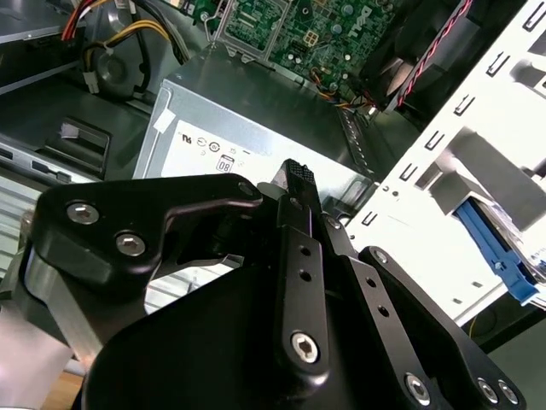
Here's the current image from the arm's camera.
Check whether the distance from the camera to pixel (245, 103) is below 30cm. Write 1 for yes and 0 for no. 1
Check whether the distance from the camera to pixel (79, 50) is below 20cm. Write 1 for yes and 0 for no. 0
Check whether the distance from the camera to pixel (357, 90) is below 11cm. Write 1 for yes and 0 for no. 0
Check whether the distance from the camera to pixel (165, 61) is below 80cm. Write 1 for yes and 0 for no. 1
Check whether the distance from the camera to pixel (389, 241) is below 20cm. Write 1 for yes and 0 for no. 0
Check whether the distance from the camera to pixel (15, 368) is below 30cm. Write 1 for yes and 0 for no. 0
